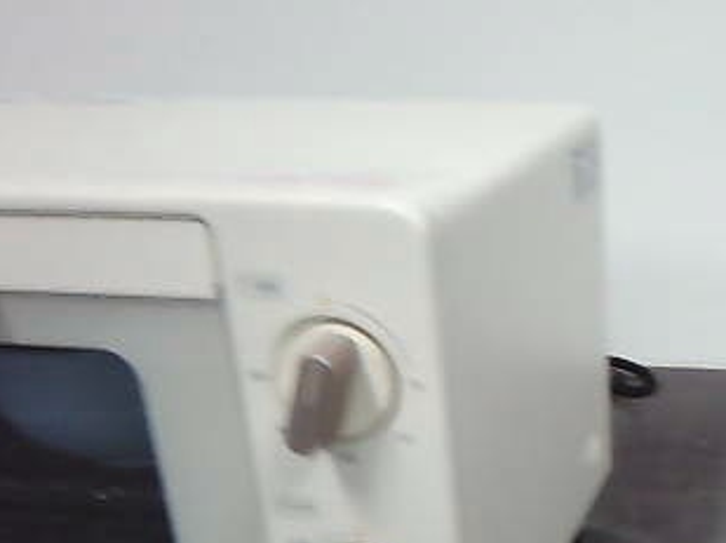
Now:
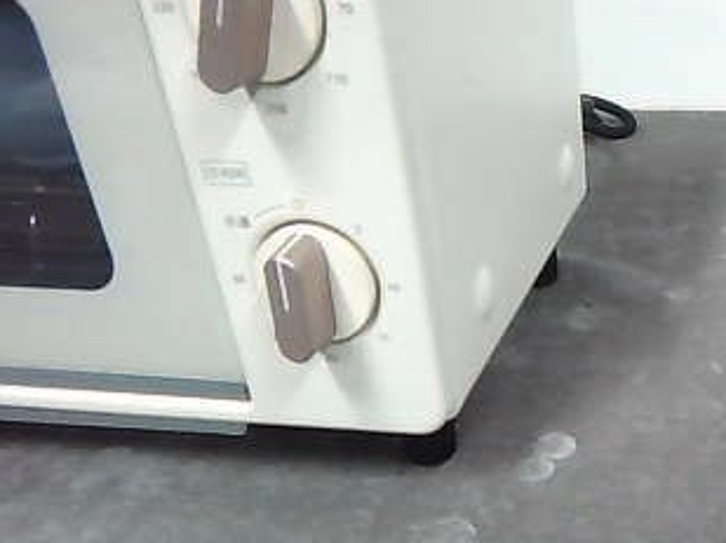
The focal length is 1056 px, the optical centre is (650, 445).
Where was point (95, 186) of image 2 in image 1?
[175, 511]
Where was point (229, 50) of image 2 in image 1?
[314, 424]
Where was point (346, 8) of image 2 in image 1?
[418, 385]
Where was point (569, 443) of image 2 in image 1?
out of view
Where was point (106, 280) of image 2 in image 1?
out of view
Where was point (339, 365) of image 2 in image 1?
out of view
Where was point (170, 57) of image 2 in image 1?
[259, 413]
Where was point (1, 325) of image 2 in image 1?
out of view
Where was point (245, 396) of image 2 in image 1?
out of view
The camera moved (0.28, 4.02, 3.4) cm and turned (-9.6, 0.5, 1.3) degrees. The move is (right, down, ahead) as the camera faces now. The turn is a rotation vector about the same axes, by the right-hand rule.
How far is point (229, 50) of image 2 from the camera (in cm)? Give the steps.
In image 1: (314, 424)
Lens distortion: small
Corrected for the turn = (314, 424) rotated by (9.6, -0.5, -1.3) degrees = (296, 252)
Parallax in y = 252 - 50 = 202 px
Pixels from centre = 252 - 445 = -193 px
Depth = (focal length * move down - pixels from centre * move ahead) / parallax = (1056 * 4.02 - (-193) * 3.4) / 202 = (4245.12 - (-656.2)) / 202 = 4901.32 / 202 = 24.3 cm
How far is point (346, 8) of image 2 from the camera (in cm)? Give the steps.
In image 1: (418, 385)
Lens distortion: small
Corrected for the turn = (418, 385) rotated by (9.6, -0.5, -1.3) degrees = (399, 209)
Parallax in y = 209 - 8 = 201 px
Pixels from centre = 209 - 445 = -236 px
Depth = (focal length * move down - pixels from centre * move ahead) / parallax = (1056 * 4.02 - (-236) * 3.4) / 201 = (4245.12 - (-802.4)) / 201 = 5047.52 / 201 = 25.1 cm
